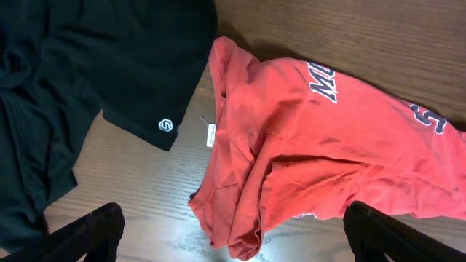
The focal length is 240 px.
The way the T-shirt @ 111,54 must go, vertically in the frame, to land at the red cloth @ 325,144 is down.
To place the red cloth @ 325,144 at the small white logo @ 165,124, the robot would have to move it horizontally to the left in the image.
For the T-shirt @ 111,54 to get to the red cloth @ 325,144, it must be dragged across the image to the right.
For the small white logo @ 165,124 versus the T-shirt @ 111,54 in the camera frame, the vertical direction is down.
